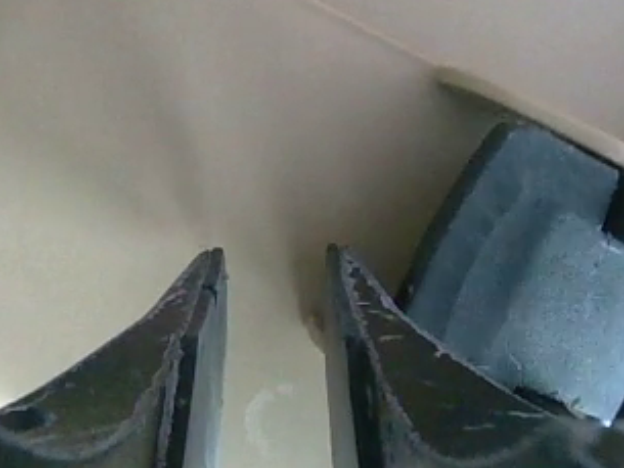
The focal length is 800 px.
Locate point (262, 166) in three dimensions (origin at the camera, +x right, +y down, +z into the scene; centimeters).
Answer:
(-0.9, -1.3, 15.3)

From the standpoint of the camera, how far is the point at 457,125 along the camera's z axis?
15.3cm

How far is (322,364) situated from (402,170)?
0.136 feet

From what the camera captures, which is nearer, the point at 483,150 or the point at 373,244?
the point at 483,150

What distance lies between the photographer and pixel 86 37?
0.147 metres

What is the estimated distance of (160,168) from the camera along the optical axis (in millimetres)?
153

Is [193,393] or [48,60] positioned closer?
[193,393]

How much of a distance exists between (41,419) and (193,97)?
0.087 meters

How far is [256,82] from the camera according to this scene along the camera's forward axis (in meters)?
0.150

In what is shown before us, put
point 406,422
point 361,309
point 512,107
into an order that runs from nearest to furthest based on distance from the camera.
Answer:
point 406,422 → point 361,309 → point 512,107

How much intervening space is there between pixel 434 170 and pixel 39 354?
86 mm

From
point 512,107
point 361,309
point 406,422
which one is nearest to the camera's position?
point 406,422

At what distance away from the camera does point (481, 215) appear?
0.126 meters

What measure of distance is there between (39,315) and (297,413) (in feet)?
0.179

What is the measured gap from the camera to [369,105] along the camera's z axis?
0.497ft

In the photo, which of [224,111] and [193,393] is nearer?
[193,393]

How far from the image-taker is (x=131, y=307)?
15.8 centimetres

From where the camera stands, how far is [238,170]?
15.3 cm

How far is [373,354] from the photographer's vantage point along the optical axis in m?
0.096

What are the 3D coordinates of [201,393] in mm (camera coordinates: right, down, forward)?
(-13, 19, 97)

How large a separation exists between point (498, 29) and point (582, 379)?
0.215ft

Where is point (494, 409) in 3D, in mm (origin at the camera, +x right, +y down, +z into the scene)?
(18, 17, 80)
